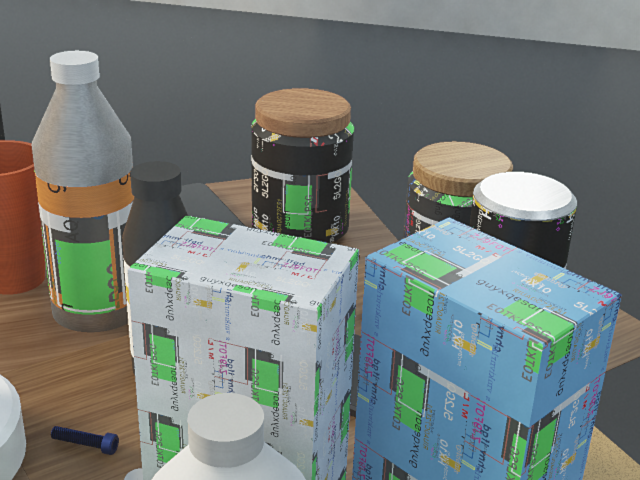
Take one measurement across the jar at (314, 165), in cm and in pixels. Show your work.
True span ≈ 8.0 cm
Edges: (252, 162), (351, 167)
Span in the image = √((351 − 252)² + (167 − 162)²) = 99 px
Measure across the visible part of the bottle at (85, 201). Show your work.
True span ≈ 19.4 cm
Edges: (75, 51), (95, 331)
Span in the image = √((95 − 75)² + (331 − 51)²) = 281 px
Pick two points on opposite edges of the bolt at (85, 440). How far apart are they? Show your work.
True span ≈ 3.9 cm
Edges: (51, 436), (117, 444)
Span in the image = √((117 − 51)² + (444 − 436)²) = 66 px
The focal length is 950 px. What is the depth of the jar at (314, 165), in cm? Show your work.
Distance from the camera = focal length × true span / span in the image = 950 × 8.0 / 99 = 76.8 cm
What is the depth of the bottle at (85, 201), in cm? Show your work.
Distance from the camera = focal length × true span / span in the image = 950 × 19.4 / 281 = 65.6 cm
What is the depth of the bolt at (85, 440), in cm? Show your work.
Distance from the camera = focal length × true span / span in the image = 950 × 3.9 / 66 = 56.1 cm
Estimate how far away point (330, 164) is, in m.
0.751
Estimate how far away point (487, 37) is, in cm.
400.2
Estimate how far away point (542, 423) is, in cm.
40.5
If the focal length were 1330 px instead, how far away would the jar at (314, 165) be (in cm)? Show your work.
Distance from the camera = focal length × true span / span in the image = 1330 × 8.0 / 99 = 107.5 cm
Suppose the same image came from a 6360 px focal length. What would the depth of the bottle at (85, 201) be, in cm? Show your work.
Distance from the camera = focal length × true span / span in the image = 6360 × 19.4 / 281 = 439.1 cm
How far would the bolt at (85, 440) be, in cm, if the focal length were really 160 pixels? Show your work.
Distance from the camera = focal length × true span / span in the image = 160 × 3.9 / 66 = 9.5 cm
